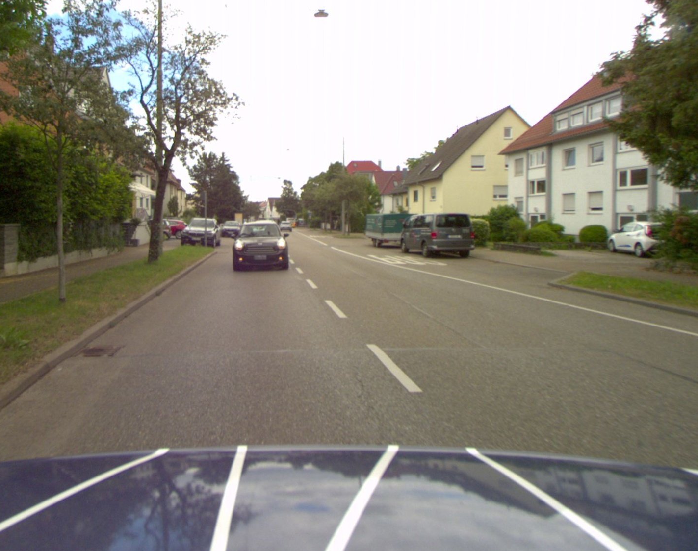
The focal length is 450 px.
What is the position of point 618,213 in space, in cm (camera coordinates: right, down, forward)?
(1341, -345, 2713)

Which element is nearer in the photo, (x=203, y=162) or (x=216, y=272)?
(x=216, y=272)

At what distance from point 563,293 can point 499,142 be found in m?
34.9

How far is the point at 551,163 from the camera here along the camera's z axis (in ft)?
105

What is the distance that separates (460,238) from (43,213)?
16.0 meters

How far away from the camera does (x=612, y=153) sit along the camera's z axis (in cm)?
2750

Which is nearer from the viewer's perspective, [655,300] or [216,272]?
[655,300]

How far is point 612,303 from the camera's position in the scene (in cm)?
1059

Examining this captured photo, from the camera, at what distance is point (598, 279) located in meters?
13.8

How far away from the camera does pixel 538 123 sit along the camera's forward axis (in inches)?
1424

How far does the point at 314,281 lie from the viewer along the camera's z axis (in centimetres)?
1221

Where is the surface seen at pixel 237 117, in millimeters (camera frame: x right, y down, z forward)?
(-3780, -5294, 14131)

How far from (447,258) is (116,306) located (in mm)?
16317

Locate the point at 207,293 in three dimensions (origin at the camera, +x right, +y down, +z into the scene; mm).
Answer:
(-3381, 441, 10170)

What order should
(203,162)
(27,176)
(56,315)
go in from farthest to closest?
1. (203,162)
2. (27,176)
3. (56,315)

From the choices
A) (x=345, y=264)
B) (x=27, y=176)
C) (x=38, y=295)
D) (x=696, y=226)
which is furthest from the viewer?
(x=345, y=264)

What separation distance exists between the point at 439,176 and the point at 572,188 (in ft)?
45.9

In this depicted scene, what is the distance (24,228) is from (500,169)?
41.0m

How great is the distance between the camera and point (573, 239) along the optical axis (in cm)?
2944

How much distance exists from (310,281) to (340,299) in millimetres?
2948

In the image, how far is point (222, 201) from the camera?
6633cm

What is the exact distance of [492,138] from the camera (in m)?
43.3

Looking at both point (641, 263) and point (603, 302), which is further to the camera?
point (641, 263)
